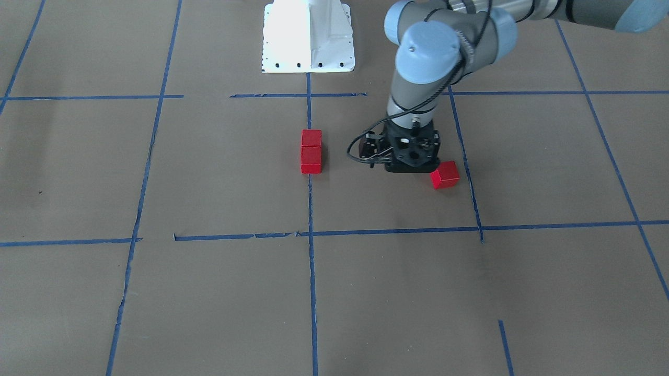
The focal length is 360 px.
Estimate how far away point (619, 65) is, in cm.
109.8
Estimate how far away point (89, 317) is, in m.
0.745
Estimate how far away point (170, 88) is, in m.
0.982
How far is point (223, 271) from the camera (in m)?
0.792
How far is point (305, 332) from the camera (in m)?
0.749
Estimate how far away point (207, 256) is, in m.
0.807
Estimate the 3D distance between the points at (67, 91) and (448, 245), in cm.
106.8
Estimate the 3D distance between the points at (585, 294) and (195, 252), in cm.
87.7
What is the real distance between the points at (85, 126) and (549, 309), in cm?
119.2
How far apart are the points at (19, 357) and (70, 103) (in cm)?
62.0
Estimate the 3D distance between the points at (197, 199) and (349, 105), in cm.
46.8
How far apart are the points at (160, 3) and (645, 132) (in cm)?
147.3
